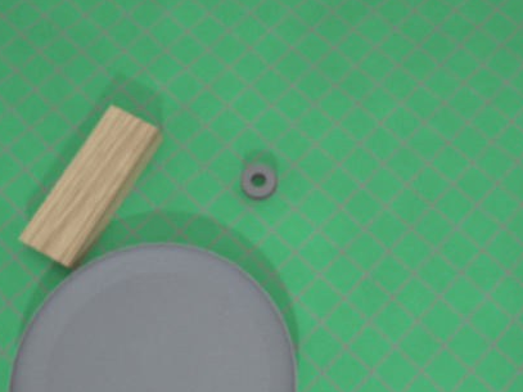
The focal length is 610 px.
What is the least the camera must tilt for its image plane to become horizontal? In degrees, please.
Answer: About 19 deg.
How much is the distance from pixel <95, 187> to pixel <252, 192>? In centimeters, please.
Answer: About 10 centimeters.
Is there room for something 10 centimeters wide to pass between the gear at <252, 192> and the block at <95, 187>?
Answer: No.
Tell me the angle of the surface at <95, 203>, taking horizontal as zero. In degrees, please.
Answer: About 1 deg.
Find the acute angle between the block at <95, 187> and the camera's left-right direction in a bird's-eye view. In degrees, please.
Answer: About 61 deg.
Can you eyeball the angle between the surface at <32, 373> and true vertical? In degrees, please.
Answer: About 68 deg.
